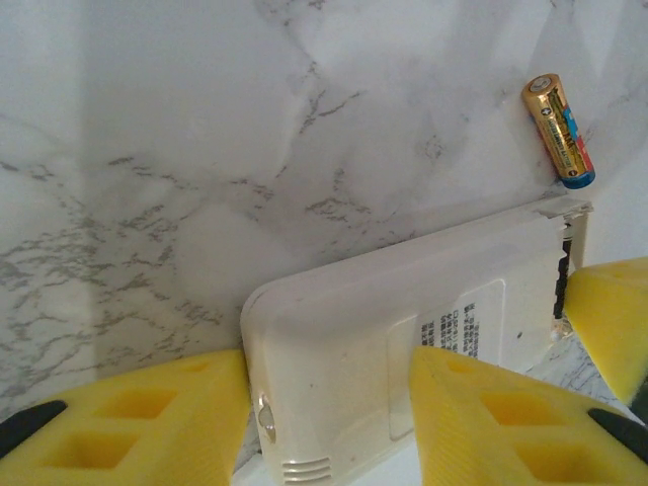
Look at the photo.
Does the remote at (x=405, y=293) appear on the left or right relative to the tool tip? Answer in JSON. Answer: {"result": "right"}
